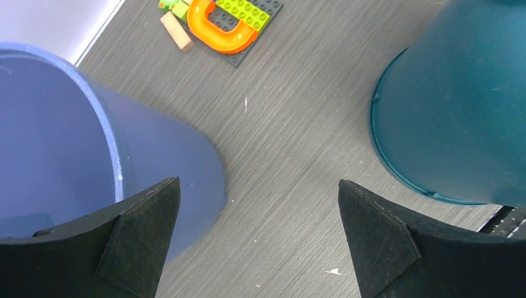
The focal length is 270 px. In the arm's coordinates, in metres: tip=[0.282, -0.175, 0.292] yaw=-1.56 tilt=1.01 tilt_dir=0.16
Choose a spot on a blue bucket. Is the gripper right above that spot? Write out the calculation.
Blue bucket: pixel (62, 136)
Going straight down, the gripper lands at: (302, 182)
Error right in the picture ~ -0.295 m
Error up in the picture ~ 0.059 m
Picture right, in the arm's axes = (cos(yaw), sin(yaw)) = (cos(-1.56), sin(-1.56)) = (0.011, -1.000)
Picture up, in the arm's axes = (-sin(yaw), cos(yaw)) = (1.000, 0.011)
Move = error right * picture right + error up * picture up = -0.295 * (0.011, -1.000) + 0.059 * (1.000, 0.011) = (0.056, 0.296) m
New position = tip + move = (0.282, -0.175) + (0.056, 0.296) = (0.338, 0.121) m
Distance to move = sqrt(0.056**2 + 0.296**2) = 0.301 m
Lined up (within 0.02 m)? 0.301 >= 0.02, so no
